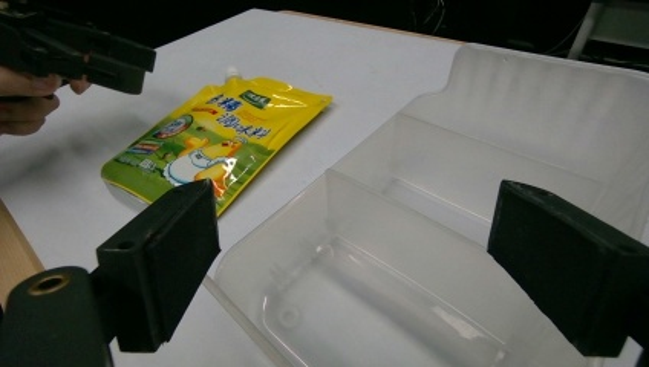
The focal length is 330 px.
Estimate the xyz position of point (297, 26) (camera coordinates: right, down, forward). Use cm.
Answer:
(-4.4, -26.4, 55.8)

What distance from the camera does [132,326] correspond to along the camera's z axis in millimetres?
65

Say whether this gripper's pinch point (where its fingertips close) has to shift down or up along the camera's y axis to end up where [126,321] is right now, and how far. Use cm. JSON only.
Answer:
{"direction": "down", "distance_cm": 2.1}

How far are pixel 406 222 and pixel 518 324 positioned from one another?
2.81 inches

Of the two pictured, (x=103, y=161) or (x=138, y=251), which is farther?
(x=103, y=161)

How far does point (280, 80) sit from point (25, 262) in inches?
12.17

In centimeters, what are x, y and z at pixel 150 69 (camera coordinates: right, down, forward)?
(-17.7, -11.7, 33.9)

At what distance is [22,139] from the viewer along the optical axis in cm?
38.1

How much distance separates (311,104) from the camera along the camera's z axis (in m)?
0.351

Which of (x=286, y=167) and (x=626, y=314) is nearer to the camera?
(x=626, y=314)

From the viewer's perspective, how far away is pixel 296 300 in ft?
0.672

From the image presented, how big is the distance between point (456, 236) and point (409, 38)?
0.400m

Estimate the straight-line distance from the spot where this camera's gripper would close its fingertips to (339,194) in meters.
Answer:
0.089

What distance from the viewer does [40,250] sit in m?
0.258

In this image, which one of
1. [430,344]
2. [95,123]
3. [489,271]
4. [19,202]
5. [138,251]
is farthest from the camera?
[95,123]

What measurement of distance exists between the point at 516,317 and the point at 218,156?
24.1 centimetres

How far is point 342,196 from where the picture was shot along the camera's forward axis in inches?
7.86

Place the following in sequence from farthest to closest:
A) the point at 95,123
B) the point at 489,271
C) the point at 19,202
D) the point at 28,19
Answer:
the point at 95,123 > the point at 19,202 > the point at 28,19 > the point at 489,271

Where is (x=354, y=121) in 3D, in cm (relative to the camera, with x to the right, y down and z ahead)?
(3.1, -6.3, 33.9)

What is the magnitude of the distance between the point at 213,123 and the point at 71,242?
153mm

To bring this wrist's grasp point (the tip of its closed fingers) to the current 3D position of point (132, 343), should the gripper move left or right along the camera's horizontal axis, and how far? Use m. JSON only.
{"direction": "left", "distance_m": 0.047}

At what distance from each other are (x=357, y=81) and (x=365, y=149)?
198mm

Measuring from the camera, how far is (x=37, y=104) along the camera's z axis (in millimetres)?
287

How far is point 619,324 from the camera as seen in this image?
65 mm

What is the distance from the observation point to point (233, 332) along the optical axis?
0.196m

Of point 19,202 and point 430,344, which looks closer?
point 430,344

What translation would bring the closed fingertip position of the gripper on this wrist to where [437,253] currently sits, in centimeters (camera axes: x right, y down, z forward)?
(5.0, 3.0, 6.1)
